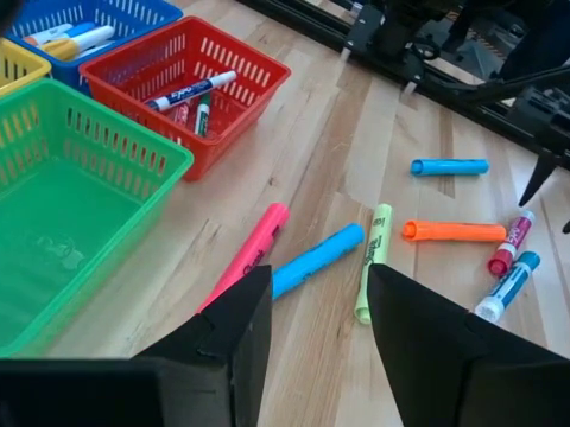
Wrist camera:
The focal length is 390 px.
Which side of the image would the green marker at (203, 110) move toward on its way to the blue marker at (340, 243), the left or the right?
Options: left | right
right
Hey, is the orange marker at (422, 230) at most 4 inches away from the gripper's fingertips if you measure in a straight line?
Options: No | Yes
No
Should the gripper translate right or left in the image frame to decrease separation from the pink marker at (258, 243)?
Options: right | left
left
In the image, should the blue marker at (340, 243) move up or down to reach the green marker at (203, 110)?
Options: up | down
up
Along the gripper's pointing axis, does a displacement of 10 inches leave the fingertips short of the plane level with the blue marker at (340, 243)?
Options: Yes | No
No
